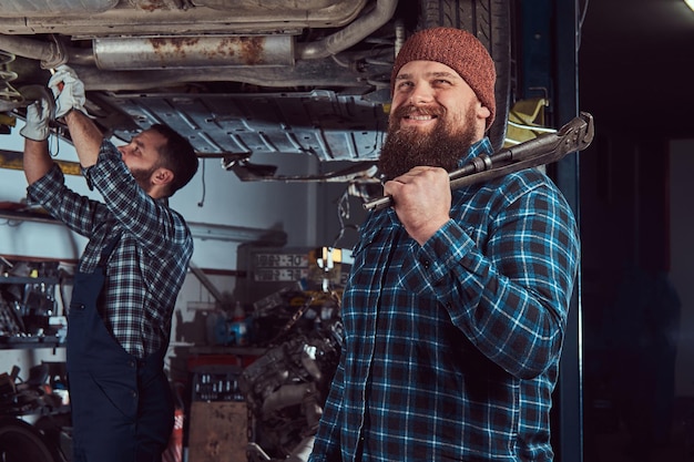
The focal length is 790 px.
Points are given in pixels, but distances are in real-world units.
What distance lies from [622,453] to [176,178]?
13.3 feet

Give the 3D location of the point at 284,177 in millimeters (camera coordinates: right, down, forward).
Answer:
(-311, -264, 3916)

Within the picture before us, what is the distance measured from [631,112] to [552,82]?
13.8 ft

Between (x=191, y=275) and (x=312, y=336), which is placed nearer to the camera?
(x=312, y=336)

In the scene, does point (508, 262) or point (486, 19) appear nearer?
point (508, 262)

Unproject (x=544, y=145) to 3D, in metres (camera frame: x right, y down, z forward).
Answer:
(0.35, -0.15, 1.41)

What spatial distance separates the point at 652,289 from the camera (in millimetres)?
5824

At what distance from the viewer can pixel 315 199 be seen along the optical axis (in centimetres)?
1003

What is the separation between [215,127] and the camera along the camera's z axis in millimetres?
3055

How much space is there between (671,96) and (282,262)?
437 cm

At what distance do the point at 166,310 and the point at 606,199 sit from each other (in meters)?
4.18

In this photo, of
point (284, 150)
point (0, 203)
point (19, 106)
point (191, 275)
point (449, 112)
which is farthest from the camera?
point (191, 275)

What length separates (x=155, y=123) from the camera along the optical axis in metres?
3.02

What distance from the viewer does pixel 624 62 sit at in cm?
582

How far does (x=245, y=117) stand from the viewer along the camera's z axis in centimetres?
293

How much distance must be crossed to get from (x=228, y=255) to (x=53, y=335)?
3.84 m

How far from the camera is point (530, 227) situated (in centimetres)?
124

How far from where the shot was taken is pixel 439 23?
6.82ft

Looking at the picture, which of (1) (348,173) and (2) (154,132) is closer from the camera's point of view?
(2) (154,132)

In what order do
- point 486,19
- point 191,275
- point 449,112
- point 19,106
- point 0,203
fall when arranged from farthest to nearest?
point 191,275, point 0,203, point 19,106, point 486,19, point 449,112

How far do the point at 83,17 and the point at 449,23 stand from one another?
0.99 metres

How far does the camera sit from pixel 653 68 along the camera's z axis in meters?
5.87

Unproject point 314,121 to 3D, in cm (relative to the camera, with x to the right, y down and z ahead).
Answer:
(-13, -42, 305)
